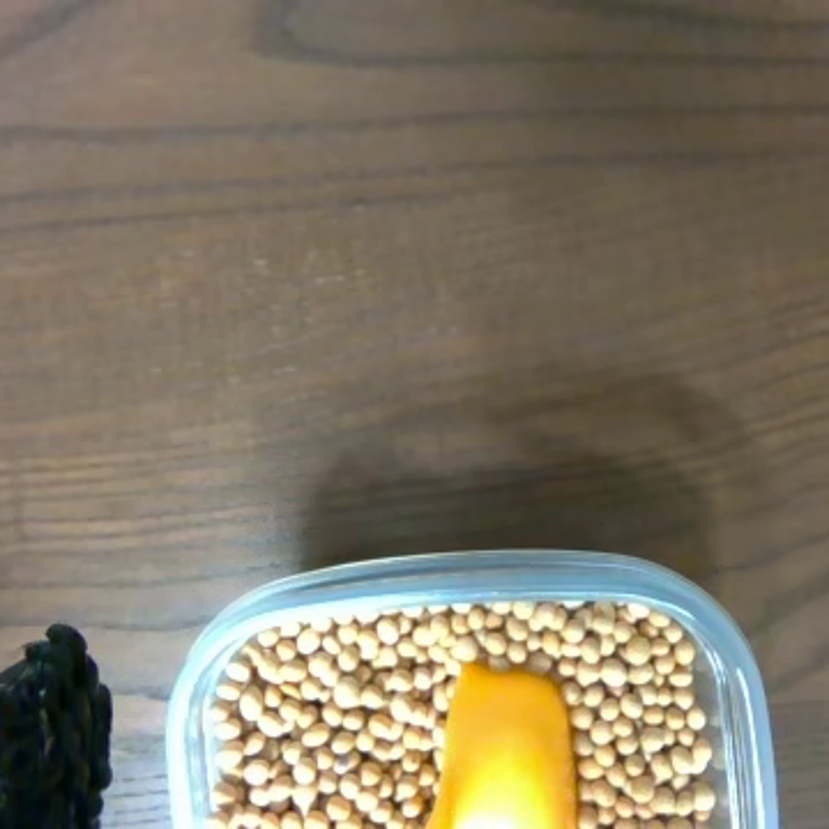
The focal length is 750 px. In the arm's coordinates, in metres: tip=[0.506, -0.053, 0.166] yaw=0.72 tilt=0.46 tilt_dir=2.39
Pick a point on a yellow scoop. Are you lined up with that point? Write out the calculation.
Yellow scoop: at (510, 786)
Going straight down, the gripper lands at: (469, 550)
Error right in the image: about 0.011 m
Error up in the image: about -0.056 m
Image right, in the arm's axes = (cos(yaw), sin(yaw)) = (cos(0.72), sin(0.72)) = (0.752, 0.659)
Image up, in the arm's axes = (-sin(yaw), cos(yaw)) = (-0.659, 0.752)
Move = error right * image right + error up * image up = 0.011 * (0.752, 0.659) + (-0.056) * (-0.659, 0.752) = (0.045, -0.035) m
Goal = tip + move = (0.506, -0.053) + (0.045, -0.035) = (0.551, -0.088) m
Distance to move = sqrt(0.045^2 + (-0.035)^2) = 0.057 m
Lined up (within 0.02 m)? 0.057 >= 0.02, so no
